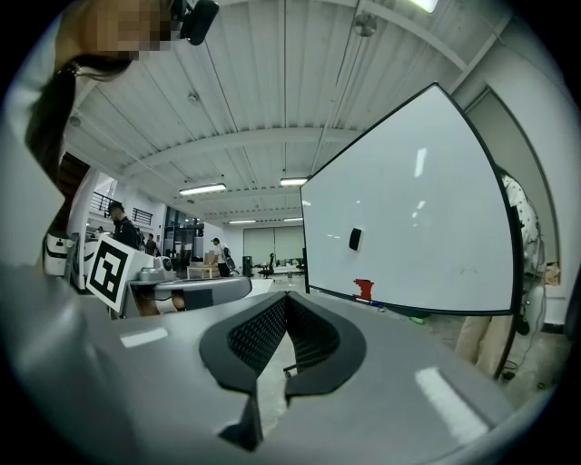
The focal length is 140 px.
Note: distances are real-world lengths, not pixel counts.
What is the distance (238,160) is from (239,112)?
981 millimetres

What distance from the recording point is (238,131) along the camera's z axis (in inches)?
63.30

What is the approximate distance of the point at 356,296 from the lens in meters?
0.641

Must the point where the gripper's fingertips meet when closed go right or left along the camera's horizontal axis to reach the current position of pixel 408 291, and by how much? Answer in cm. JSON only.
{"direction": "right", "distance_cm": 46.6}

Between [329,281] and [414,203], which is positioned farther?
[329,281]

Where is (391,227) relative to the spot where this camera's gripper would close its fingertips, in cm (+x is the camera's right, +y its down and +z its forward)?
(42.4, -6.3, 38.7)

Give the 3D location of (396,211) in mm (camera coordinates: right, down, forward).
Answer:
(427, -76, 475)

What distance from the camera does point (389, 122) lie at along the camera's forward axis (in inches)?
17.32

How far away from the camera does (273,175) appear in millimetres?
2832

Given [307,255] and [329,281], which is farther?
[307,255]

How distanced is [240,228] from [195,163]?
2283 mm

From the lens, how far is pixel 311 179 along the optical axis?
1004 millimetres

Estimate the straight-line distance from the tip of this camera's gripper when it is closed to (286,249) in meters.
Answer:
3.981

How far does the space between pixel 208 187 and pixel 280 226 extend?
2260 mm

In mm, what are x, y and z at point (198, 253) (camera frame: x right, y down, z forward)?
(-2995, 776, 3914)

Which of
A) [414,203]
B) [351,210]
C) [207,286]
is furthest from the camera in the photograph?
[351,210]

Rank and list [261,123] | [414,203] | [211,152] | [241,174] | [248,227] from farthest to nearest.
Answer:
[248,227] → [241,174] → [211,152] → [261,123] → [414,203]

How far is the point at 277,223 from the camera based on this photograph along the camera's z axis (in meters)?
4.077

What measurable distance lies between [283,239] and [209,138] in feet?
10.160

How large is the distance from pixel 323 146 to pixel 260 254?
3.246 metres

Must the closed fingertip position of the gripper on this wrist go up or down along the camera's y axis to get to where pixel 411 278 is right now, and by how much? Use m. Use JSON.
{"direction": "down", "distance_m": 0.132}

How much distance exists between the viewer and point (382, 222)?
1.749ft

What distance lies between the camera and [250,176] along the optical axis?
2803 millimetres

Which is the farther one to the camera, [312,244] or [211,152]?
[211,152]

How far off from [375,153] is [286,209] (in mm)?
3349

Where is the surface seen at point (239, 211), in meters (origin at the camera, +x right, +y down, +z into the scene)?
(-1.483, -0.537, 3.768)

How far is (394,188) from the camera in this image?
478 millimetres
